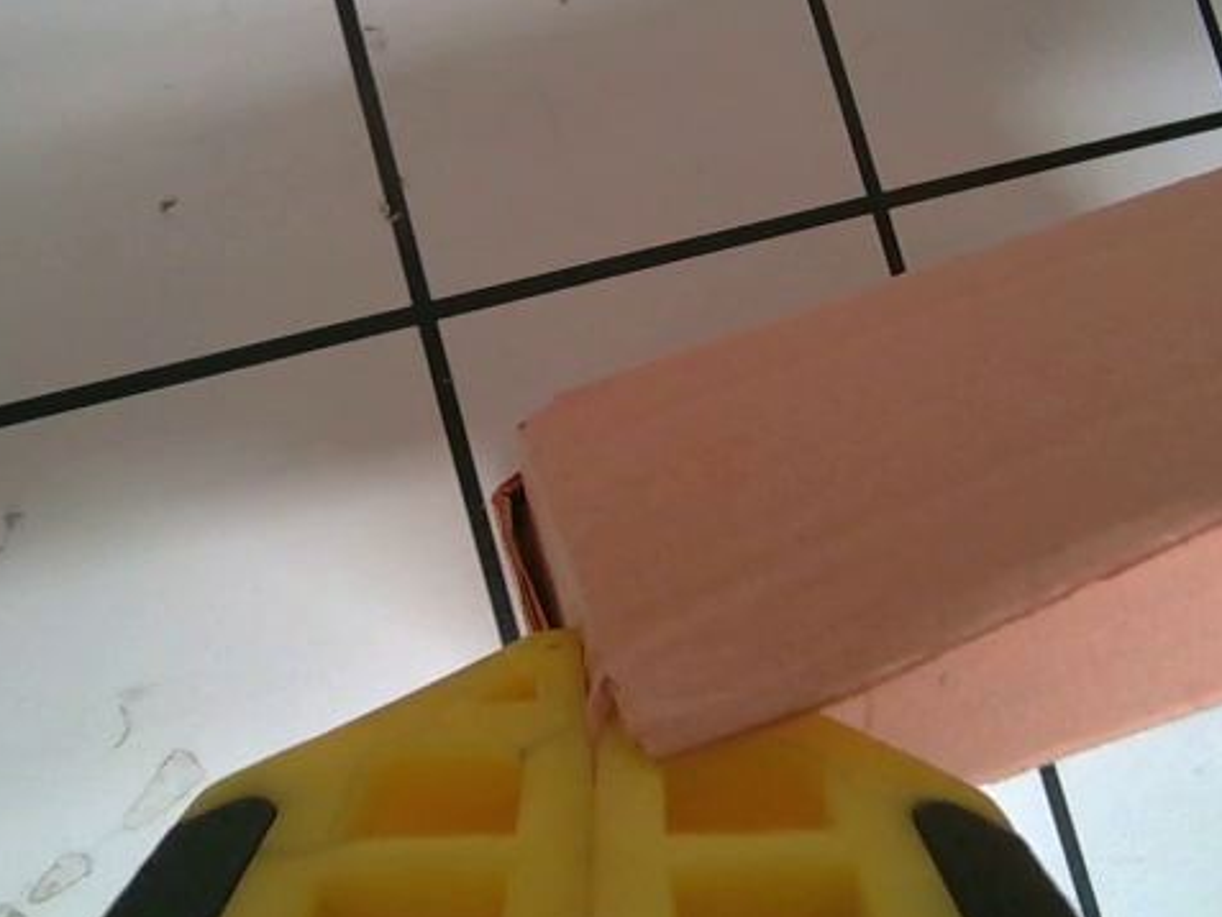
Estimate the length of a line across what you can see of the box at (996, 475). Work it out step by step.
Actual size ≈ 5.0 cm
Endpoints: (928, 269), (1085, 743)
Size in the image = √((1085 - 928)² + (743 - 269)²) = 499 px
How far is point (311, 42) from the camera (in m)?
0.199
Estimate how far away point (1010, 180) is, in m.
0.226
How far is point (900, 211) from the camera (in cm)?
21.9
